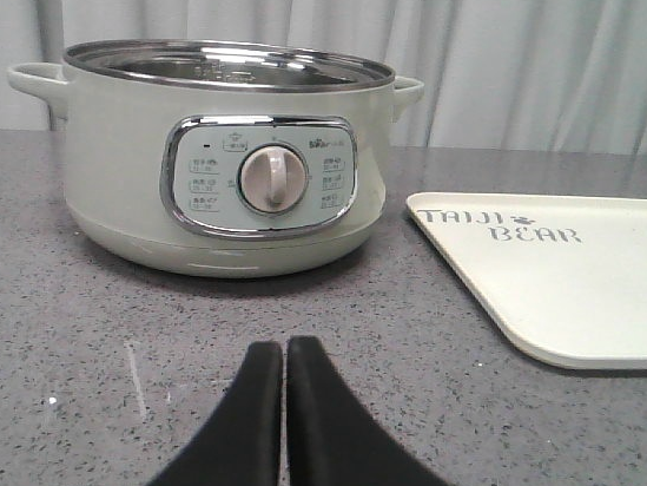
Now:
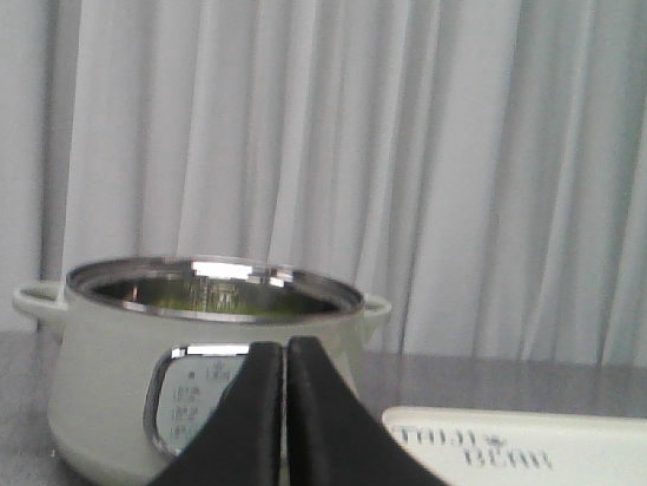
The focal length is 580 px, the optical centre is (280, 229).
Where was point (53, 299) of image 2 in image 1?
[53, 77]
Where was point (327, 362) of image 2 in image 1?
on the gripper
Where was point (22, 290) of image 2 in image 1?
[19, 68]
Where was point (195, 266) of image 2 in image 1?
[205, 50]
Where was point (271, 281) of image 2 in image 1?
[290, 64]
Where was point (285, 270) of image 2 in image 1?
[305, 53]
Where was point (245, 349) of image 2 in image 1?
[265, 119]
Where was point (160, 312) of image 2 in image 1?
[168, 80]
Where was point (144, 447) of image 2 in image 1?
[163, 218]
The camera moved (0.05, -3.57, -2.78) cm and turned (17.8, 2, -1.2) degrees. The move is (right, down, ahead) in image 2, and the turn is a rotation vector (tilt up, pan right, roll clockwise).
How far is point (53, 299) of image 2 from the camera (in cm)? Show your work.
Match in image 1: (53, 77)
Lens distortion: small
Without the rotation = (53, 77) rotated by (-17.8, -2, 1.2) degrees = (38, 255)
Disparity in y = 255 - 299 = -44 px
Pixels from centre = 255 - 229 = 26 px
Depth = (focal length · move down - pixels from centre · move ahead) / disparity = (580 · (-3.57) - 26 · (-2.78)) / (-44) = (-2070.6 - (-72.28)) / (-44) = -1998.32 / (-44) = 45.4 cm
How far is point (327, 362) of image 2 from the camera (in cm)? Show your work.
Match in image 1: it moves with the camera, so can't triangulate
Depth ≈ 10.3 cm
